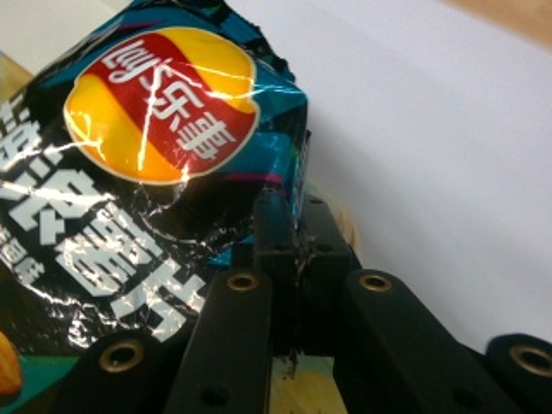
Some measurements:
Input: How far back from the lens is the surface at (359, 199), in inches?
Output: 7.9
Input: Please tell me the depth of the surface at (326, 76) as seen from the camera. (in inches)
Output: 9.5
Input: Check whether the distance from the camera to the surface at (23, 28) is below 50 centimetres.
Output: yes
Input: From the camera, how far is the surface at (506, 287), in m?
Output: 0.177
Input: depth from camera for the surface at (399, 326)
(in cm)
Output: 6.3
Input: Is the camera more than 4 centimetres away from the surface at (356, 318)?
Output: yes
